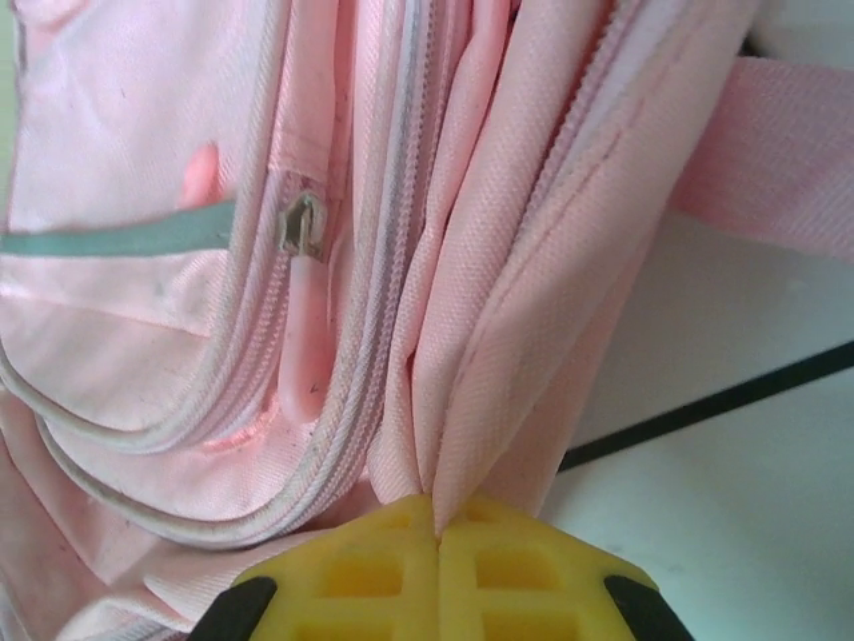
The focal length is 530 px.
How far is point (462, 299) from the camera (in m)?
0.086
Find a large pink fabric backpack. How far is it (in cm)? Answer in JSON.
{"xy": [324, 243], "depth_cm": 12.1}
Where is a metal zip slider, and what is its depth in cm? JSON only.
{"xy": [307, 217], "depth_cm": 11.8}
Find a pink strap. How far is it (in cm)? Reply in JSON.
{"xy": [769, 172], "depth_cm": 9.5}
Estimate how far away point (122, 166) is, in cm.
19.2
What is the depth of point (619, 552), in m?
0.107
